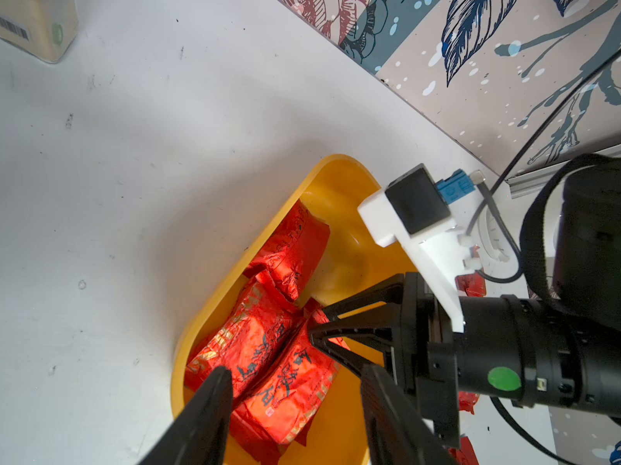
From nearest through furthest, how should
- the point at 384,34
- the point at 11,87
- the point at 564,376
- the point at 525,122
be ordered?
1. the point at 564,376
2. the point at 11,87
3. the point at 384,34
4. the point at 525,122

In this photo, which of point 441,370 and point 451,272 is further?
point 451,272

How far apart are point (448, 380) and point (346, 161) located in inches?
6.91

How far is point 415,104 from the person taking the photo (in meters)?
0.541

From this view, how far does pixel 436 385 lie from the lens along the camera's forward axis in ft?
0.473

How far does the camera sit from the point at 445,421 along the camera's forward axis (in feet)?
0.481

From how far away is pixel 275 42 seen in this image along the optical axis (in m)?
0.316

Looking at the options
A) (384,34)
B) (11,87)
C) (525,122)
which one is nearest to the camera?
(11,87)

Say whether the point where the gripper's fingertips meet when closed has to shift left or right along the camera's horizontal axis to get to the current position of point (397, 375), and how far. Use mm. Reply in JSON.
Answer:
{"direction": "right", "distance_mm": 57}

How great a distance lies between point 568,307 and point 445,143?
0.476m

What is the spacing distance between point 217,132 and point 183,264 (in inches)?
4.79

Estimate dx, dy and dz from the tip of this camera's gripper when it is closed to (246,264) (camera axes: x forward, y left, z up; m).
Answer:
(0.073, 0.038, 0.029)

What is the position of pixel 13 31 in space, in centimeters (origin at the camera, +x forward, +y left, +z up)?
(15.5, 18.9, 12.0)

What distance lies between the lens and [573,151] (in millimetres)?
691

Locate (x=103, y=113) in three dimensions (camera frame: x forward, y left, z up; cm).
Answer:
(19.2, 16.0, 8.6)

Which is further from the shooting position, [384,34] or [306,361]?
[384,34]

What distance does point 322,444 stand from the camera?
21.2cm

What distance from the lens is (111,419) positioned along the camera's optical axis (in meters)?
0.164

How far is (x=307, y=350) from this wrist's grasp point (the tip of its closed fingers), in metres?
0.126

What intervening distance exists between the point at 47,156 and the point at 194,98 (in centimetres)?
12.1

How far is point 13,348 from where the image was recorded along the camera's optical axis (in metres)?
0.144

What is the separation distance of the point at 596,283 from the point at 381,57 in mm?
449

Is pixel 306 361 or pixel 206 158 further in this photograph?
pixel 206 158

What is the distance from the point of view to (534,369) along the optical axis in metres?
0.144

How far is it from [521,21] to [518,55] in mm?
64

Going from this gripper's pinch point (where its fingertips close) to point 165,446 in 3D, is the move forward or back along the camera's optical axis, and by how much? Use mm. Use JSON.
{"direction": "back", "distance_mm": 36}

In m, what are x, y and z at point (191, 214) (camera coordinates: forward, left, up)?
(0.217, 0.101, 0.014)
